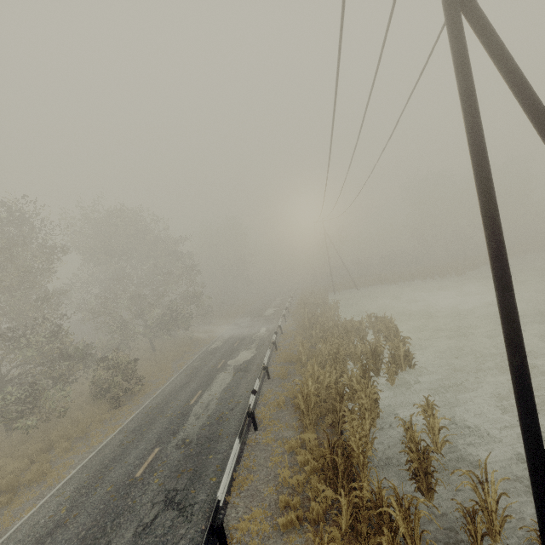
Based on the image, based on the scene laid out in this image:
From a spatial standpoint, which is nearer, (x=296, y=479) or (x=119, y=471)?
(x=296, y=479)

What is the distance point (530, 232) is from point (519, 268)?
823 inches

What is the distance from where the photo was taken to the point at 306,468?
338 inches

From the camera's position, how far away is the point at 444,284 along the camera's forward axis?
3356 cm

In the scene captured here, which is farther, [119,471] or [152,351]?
[152,351]

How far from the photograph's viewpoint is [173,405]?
50.7 feet

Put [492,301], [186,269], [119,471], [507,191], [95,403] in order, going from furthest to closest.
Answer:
[507,191] > [186,269] > [492,301] > [95,403] > [119,471]

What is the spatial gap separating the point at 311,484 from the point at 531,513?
5.21m

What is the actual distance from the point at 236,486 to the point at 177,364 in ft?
56.8

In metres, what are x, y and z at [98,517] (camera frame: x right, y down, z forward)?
(-5.47, 7.69, 8.55)

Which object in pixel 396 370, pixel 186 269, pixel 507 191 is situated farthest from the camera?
pixel 507 191

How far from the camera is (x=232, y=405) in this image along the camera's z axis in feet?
45.8

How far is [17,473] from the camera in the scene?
12.6 m

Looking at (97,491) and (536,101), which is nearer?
(536,101)

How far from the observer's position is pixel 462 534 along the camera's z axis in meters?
6.32

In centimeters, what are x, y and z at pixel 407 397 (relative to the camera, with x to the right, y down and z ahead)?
(605, 559, 1221)

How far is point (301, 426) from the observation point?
37.0ft

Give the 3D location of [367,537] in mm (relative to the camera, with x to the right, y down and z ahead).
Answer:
(2291, 6400, 6574)

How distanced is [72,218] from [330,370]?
28250mm

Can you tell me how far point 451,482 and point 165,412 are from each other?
1311 cm

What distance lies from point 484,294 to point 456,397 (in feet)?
62.7

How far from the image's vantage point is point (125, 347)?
2589 centimetres
